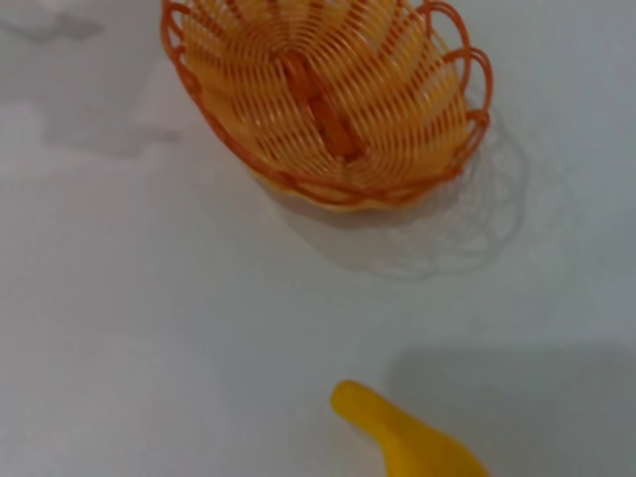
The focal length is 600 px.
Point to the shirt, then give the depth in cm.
not in frame

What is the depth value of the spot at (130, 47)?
33.5 centimeters

